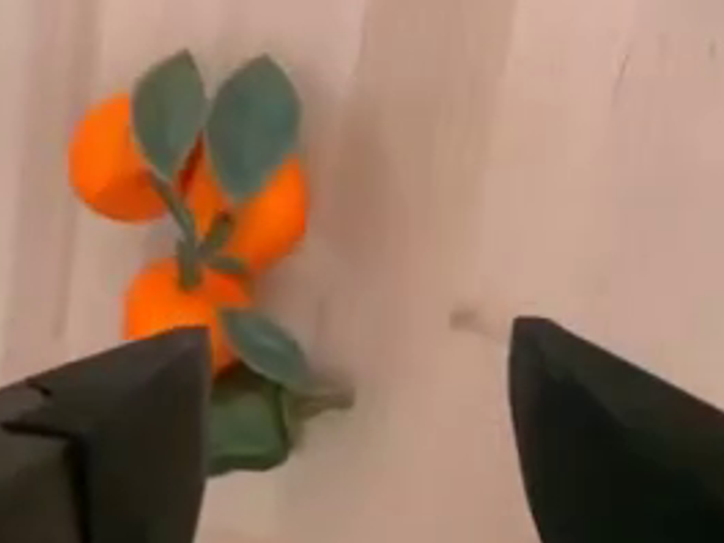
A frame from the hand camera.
Q1. The green leaf @ (x=256, y=111): how wide in cm? A rough figure will do.
A1. Around 4 cm, I'd say.

Q2. How far away from the viewer does the green leaf @ (x=256, y=111) sit in cm? A rough figure will do.
A2. I'd say 29 cm.

